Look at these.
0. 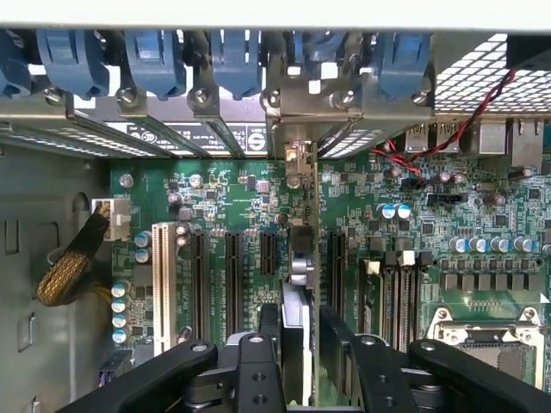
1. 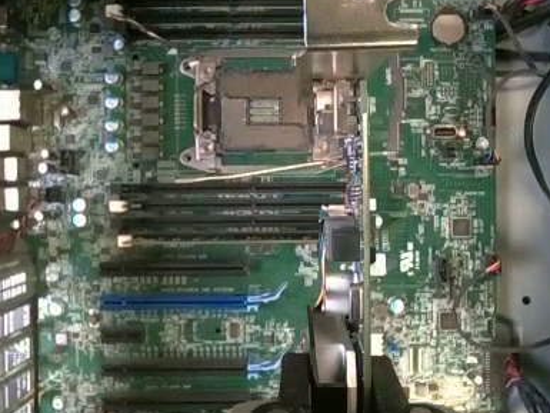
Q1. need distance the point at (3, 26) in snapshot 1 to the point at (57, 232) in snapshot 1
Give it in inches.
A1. 4.9 inches

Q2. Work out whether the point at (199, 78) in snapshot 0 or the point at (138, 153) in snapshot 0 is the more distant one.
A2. the point at (138, 153) in snapshot 0

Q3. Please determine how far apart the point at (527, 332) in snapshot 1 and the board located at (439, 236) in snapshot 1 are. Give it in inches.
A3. 3.5 inches

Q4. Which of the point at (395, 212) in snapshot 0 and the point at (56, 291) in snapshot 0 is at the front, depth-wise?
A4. the point at (56, 291) in snapshot 0

